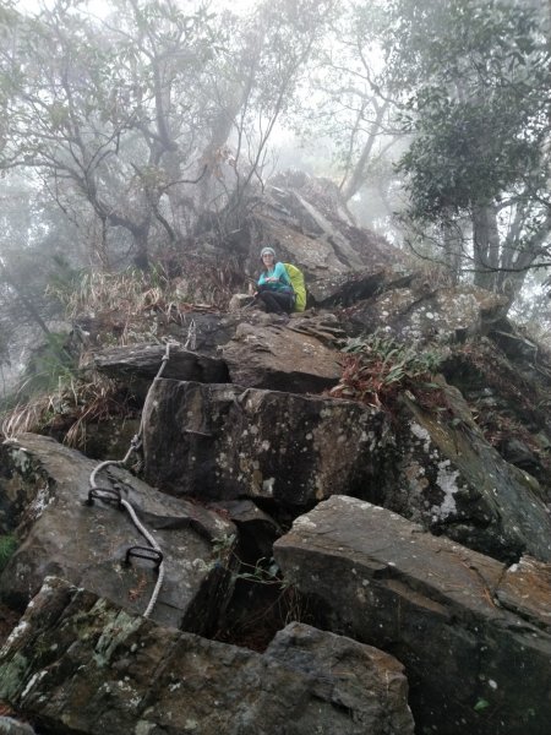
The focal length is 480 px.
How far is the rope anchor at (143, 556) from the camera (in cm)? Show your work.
Endpoints: (124, 555), (163, 560)
Real span ~ 27.6 cm
Apparent span = sqrt((163 - 124)**2 + (560 - 555)**2) = 39 px
Distance = focal length * real span / apparent span = 480 * 27.6 / 39 = 339.7 cm
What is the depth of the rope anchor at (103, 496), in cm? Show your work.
Endpoints: (84, 500), (121, 504)
Real span ~ 29.6 cm
Apparent span = sqrt((121 - 84)**2 + (504 - 500)**2) = 37 px
Distance = focal length * real span / apparent span = 480 * 29.6 / 37 = 384.0 cm
